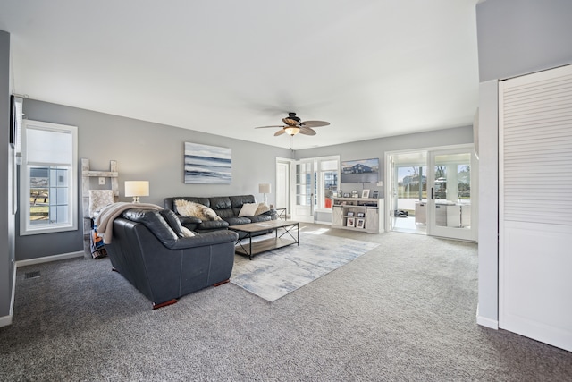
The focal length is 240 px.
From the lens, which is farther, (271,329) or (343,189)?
(343,189)

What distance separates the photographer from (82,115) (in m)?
4.07

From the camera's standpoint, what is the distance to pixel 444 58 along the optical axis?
2516 millimetres

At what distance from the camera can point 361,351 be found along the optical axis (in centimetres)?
171

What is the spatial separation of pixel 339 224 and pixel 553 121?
17.8 ft

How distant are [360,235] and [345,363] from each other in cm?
444

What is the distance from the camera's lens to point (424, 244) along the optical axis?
15.8 feet

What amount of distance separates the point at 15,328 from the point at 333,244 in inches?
169

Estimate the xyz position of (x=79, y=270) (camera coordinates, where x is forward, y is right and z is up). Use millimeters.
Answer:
(3346, -2909, -1123)

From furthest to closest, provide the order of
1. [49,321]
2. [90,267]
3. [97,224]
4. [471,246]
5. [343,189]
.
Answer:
[343,189]
[471,246]
[90,267]
[97,224]
[49,321]

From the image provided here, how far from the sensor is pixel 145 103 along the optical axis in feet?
12.6

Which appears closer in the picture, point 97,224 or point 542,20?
point 542,20

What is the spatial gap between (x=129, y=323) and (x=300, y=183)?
21.6 ft

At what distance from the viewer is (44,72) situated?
284 centimetres

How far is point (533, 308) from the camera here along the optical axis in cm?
177

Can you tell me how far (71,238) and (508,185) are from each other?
229 inches

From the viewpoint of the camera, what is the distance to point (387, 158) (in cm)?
627

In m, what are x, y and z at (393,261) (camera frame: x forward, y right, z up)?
(3.76, 1.71, -1.12)

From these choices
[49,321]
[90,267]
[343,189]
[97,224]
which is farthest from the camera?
[343,189]

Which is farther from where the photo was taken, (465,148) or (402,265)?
(465,148)

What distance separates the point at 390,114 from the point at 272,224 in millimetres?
3000

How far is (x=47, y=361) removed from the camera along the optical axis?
5.26ft

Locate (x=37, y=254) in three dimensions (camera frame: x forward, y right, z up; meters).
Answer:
(3.68, -3.87, -0.99)
